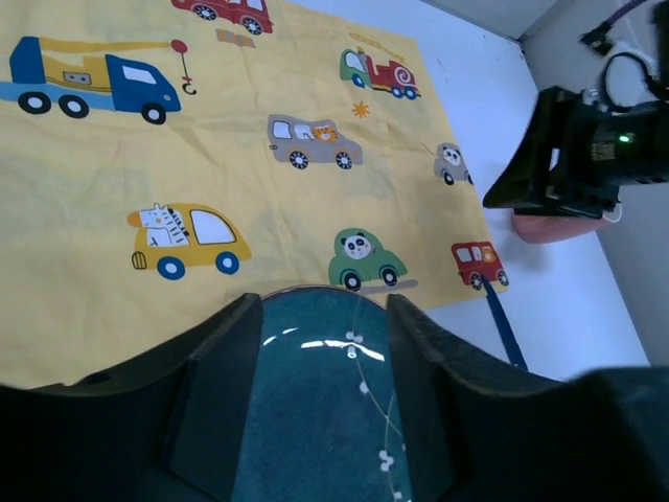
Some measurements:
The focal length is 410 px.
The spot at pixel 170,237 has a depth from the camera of 0.29 meters.
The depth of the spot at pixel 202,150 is 0.33 meters.
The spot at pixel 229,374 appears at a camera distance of 0.09 meters.
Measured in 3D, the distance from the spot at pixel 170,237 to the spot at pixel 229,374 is 0.23 meters.
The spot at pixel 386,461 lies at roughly 0.31 meters from the camera.
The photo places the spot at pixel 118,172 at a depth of 0.29 meters.
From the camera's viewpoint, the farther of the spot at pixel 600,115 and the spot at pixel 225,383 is the spot at pixel 600,115.
